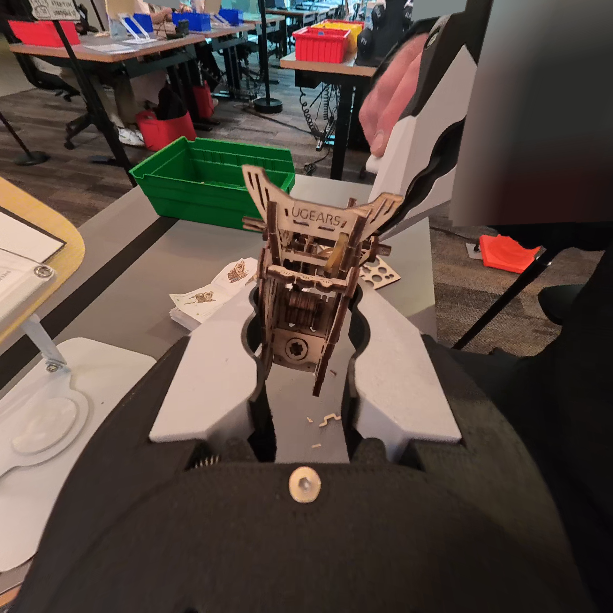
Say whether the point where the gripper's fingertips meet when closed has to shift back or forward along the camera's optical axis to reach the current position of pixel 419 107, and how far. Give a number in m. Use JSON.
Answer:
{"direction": "back", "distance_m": 0.019}

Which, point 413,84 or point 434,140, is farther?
point 413,84

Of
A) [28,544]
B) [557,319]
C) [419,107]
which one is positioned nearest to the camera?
[419,107]

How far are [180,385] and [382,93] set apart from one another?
22.8cm

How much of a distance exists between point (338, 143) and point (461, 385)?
194.4 cm

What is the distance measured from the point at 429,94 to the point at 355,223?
0.320 ft

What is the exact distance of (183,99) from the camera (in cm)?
266.9

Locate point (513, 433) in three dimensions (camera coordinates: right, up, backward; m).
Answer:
(0.050, -0.030, -0.062)

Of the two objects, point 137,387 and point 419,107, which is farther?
point 419,107

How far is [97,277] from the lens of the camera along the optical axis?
0.47 meters

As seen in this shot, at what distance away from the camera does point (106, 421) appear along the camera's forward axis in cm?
6.4

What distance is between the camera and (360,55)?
1399 millimetres

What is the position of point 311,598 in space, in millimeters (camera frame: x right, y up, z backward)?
(1, -42, -37)

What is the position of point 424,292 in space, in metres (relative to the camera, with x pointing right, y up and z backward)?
(0.217, 0.025, -0.474)

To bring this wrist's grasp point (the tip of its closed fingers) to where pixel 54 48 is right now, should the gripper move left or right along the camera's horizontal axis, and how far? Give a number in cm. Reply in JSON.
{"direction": "left", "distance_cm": 159.1}

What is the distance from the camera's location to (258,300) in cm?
11.8

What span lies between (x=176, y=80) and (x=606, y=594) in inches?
145.11

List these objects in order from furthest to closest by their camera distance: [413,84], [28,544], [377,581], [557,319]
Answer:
1. [557,319]
2. [28,544]
3. [413,84]
4. [377,581]

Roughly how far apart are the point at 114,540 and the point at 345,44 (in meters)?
1.96

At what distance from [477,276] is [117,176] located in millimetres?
2777

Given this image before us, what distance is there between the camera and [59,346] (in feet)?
1.24

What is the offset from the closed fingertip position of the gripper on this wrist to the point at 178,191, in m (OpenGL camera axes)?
(-0.260, 0.220, -0.372)

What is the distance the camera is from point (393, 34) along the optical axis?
1.33 m

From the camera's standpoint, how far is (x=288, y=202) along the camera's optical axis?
0.316ft

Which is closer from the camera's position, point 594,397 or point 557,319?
point 594,397

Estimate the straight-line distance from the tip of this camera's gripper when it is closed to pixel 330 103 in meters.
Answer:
3.88

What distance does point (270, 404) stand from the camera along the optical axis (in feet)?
1.11
